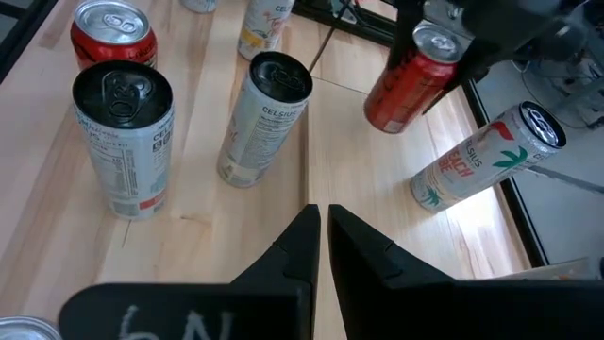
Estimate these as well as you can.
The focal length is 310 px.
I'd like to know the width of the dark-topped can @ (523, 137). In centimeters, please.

~5.3 centimeters

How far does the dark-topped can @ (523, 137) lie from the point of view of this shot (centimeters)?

~27.4 centimeters

